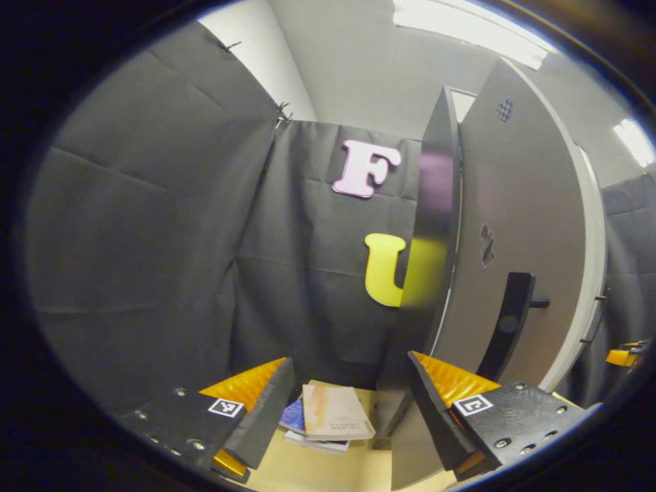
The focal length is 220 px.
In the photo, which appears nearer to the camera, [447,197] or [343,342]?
[447,197]

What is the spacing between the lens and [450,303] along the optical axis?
31.7 centimetres

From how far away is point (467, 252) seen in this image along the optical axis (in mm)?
298

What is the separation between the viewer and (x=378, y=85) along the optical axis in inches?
60.60

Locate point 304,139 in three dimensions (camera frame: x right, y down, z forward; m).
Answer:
(-0.126, -0.601, 0.969)

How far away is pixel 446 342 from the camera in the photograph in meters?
0.287

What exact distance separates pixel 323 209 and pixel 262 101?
710 millimetres

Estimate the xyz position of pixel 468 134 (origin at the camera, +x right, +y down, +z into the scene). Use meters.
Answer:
(0.271, -0.253, 0.312)

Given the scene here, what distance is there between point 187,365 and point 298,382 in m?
0.472

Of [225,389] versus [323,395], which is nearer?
[225,389]

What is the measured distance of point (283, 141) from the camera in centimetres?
95.8

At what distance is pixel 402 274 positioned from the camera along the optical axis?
855mm

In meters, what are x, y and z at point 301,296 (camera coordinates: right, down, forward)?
(-0.108, 0.226, 0.831)

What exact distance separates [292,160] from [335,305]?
757 millimetres

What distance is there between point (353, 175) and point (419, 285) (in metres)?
0.690

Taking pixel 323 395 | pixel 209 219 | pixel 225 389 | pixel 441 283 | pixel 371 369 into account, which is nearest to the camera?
pixel 225 389

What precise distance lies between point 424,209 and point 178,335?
85.9 cm

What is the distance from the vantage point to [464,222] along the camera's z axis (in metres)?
0.325

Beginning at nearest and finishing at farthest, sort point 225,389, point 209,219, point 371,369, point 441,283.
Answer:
point 225,389
point 441,283
point 209,219
point 371,369

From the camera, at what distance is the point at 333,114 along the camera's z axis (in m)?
2.130

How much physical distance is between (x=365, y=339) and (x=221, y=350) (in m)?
0.590

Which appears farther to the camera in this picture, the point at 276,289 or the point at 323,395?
the point at 276,289

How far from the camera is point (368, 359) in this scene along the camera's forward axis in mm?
792
